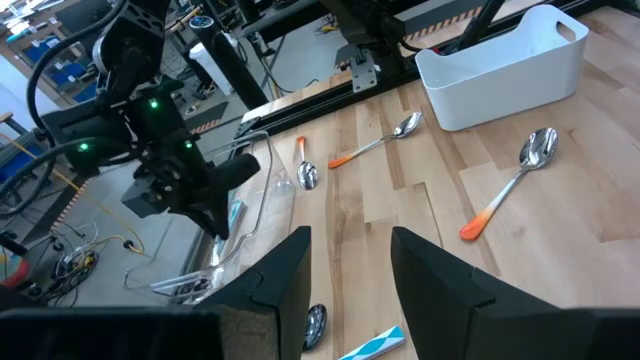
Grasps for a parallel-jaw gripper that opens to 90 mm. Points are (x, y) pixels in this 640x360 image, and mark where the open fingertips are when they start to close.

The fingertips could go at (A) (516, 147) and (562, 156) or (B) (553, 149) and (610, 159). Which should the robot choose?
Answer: A

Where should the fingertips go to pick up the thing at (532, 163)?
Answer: [[514, 148], [563, 158]]

